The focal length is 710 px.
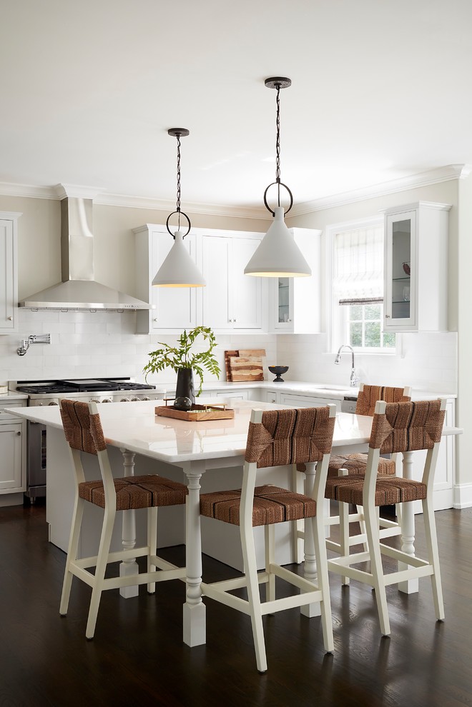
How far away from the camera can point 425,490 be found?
342cm

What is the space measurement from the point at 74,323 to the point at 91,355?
34 cm

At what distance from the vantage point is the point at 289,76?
368 centimetres

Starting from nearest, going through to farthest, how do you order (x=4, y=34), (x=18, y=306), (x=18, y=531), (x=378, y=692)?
(x=378, y=692) → (x=4, y=34) → (x=18, y=531) → (x=18, y=306)

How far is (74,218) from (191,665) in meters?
4.47

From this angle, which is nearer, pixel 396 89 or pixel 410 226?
pixel 396 89

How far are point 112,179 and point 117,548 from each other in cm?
323

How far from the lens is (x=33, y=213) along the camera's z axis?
20.9 ft

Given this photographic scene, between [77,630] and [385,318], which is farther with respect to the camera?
[385,318]

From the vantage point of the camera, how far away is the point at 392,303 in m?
5.74

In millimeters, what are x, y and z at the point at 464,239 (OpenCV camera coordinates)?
(1792, -894, 5578)

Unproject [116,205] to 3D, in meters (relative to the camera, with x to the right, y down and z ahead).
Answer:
(-1.13, -1.40, 6.73)

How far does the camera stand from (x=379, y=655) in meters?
2.96

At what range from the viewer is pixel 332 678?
9.08ft

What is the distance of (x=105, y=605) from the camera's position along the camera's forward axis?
3.55 metres

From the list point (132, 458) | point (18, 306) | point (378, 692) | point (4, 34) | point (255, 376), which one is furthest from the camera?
point (255, 376)

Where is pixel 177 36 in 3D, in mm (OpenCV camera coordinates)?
(-263, -1418, 3174)

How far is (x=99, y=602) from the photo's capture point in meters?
3.15

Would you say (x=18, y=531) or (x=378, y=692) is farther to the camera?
(x=18, y=531)

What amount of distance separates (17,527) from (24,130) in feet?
8.94

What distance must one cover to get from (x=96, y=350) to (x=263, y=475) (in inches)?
123

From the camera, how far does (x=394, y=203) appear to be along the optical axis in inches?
243

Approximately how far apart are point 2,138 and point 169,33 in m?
2.10
